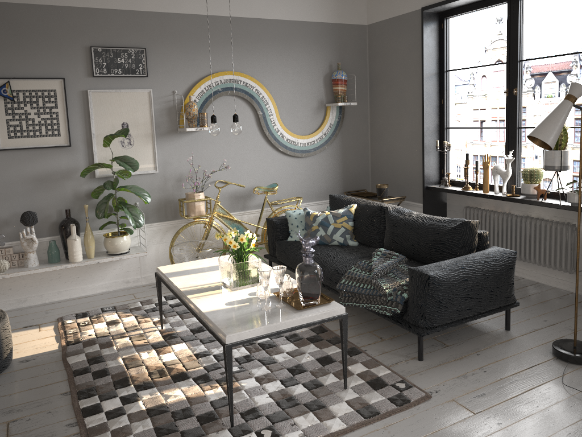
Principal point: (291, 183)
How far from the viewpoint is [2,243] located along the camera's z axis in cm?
419

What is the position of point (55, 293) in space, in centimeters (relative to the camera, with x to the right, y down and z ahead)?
(-215, 100, 459)

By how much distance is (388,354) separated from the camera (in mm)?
3305

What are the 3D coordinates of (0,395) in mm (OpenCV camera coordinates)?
(-1726, 1255, 2986)

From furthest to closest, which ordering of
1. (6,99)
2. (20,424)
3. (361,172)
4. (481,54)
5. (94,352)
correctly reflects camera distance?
(481,54)
(361,172)
(6,99)
(94,352)
(20,424)

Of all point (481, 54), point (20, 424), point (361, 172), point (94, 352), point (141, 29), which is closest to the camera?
point (20, 424)

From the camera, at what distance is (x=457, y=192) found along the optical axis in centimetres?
497

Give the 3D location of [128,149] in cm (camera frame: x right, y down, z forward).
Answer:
(-155, -32, 477)

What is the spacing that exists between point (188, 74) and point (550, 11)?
38.8 meters

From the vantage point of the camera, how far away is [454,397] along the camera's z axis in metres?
2.77

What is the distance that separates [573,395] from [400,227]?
165 cm

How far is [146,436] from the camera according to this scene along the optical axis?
8.20 ft

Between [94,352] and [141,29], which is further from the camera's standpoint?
[141,29]

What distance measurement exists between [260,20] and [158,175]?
1.94 m

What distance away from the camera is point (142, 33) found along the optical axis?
476 centimetres

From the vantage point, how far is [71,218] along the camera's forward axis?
4.49m

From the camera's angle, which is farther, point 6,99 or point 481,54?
point 481,54

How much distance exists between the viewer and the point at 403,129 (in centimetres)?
557

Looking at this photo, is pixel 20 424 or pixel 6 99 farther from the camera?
pixel 6 99

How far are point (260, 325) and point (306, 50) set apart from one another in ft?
12.3

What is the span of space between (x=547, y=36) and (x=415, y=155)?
3736 cm

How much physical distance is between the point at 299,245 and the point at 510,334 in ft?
6.24

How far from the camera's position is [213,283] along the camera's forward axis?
10.9 ft
